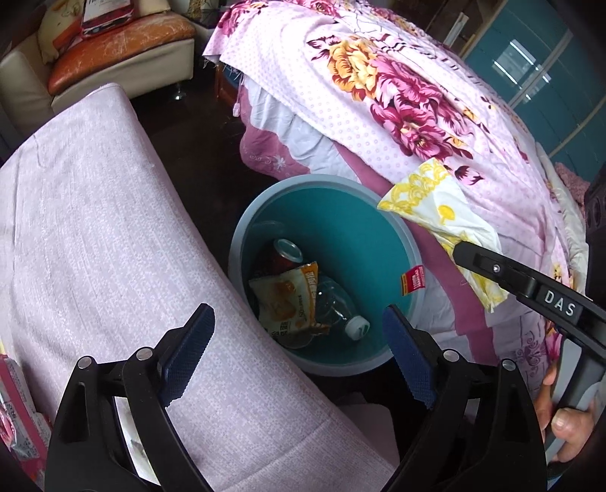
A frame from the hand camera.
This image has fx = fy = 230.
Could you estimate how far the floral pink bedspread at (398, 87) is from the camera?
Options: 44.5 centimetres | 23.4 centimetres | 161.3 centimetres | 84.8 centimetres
23.4 centimetres
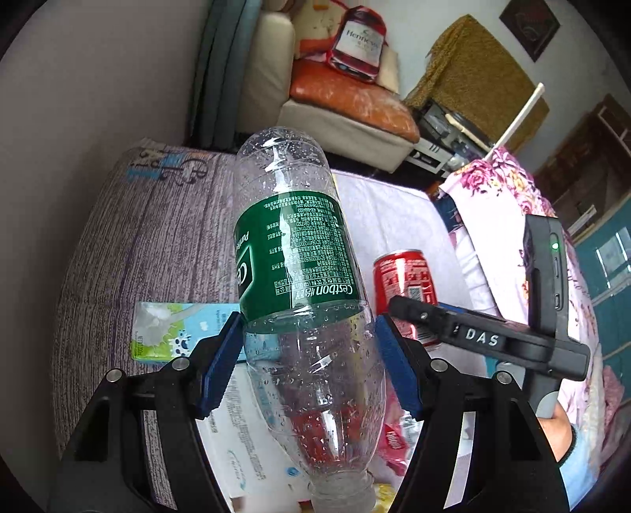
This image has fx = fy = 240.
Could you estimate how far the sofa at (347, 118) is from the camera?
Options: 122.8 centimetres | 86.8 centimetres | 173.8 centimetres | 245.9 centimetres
86.8 centimetres
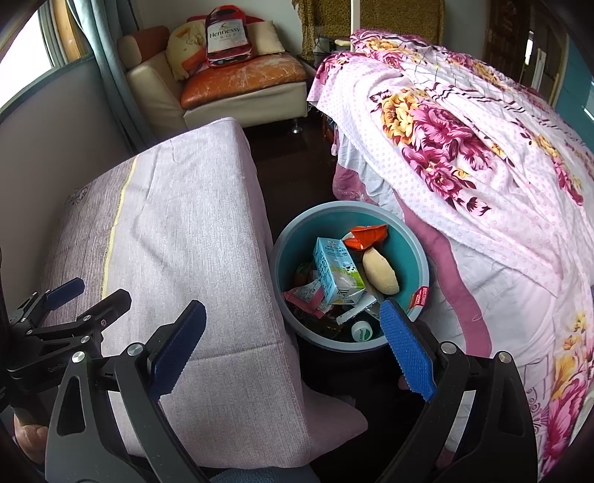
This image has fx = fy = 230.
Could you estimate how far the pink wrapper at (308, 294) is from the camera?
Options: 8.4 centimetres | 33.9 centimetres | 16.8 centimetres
33.9 centimetres
